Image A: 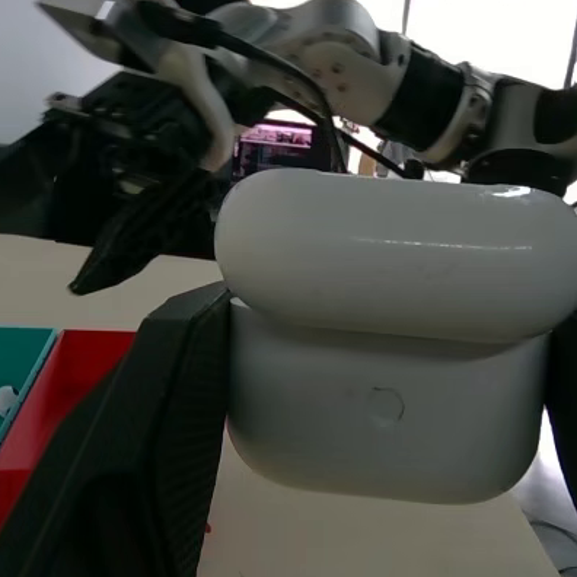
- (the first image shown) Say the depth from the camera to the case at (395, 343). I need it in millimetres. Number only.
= 83
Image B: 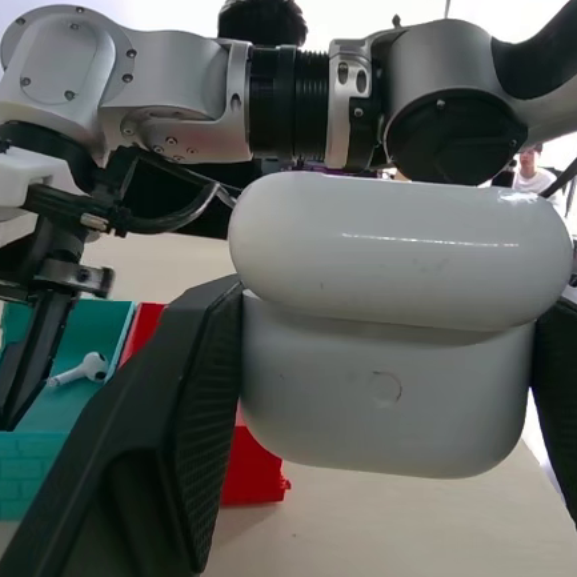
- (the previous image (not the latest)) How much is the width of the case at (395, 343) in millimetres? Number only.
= 48
